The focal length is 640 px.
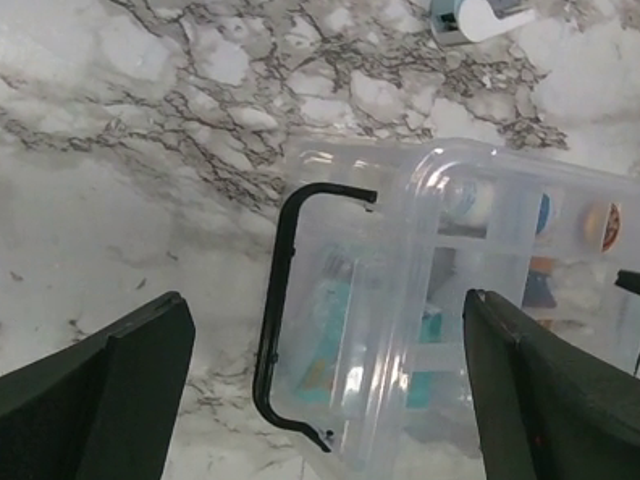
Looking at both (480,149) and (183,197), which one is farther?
(183,197)

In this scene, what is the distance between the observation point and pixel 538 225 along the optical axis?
26.1cm

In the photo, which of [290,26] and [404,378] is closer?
[404,378]

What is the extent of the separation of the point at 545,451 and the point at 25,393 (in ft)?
0.239

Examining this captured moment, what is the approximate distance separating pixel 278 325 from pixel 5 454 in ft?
0.669

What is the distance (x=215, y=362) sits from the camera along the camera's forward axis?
0.344 meters

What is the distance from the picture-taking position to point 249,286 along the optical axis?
1.132 ft

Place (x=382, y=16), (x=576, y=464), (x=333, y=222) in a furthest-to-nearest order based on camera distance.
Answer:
(x=382, y=16)
(x=333, y=222)
(x=576, y=464)

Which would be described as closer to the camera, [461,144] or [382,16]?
[461,144]

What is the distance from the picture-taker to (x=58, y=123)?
286 mm

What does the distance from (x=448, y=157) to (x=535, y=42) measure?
0.730ft

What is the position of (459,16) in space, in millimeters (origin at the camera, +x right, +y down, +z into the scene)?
(77, -123, 343)

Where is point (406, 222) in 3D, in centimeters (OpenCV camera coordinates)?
(3.2, -0.7, 23.1)

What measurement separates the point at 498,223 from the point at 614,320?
11.2 cm

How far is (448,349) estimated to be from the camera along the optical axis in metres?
0.260

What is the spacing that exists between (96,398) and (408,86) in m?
0.306

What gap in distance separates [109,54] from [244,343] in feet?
0.532

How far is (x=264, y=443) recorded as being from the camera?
0.368 m

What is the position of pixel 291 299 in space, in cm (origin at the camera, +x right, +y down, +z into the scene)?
(-1.3, 2.9, 31.0)

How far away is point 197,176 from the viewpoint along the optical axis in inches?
12.59

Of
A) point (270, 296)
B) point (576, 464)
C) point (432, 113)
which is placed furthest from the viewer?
point (432, 113)

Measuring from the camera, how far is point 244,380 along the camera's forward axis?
35.5cm

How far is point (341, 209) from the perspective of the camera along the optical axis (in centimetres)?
31.6
